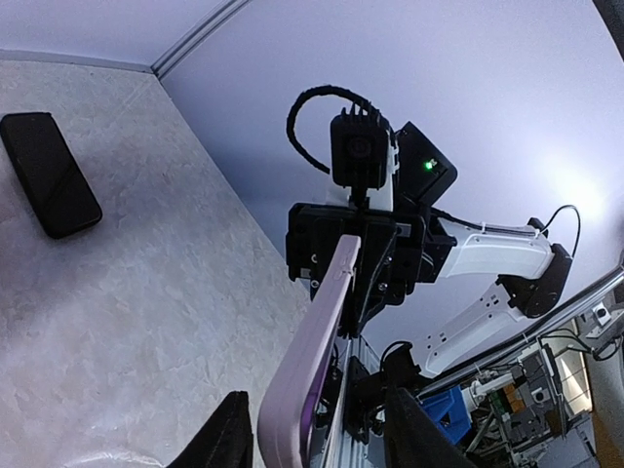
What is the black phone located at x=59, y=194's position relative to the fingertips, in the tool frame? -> Left by 9.8 inches, up by 0.1 inches, forward by 8.0 inches
